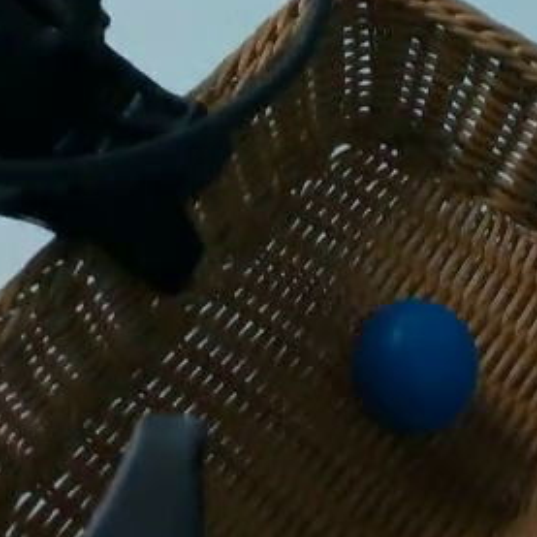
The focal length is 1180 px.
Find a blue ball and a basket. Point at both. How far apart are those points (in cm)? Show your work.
Blue ball: at (415, 353), depth: about 42.9 cm
Basket: at (444, 163), depth: about 52.3 cm
Difference in the image plane: about 7.7 cm
Depth difference = 52.3 - 42.9 = 9.4 cm
Straight-line distance = sqrt(difference in the image plane^2 + depth difference^2) = sqrt(7.7^2 + 9.4^2) = 12.2 cm
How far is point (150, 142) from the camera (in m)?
0.329
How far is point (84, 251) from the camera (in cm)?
41.1
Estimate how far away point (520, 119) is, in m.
0.480
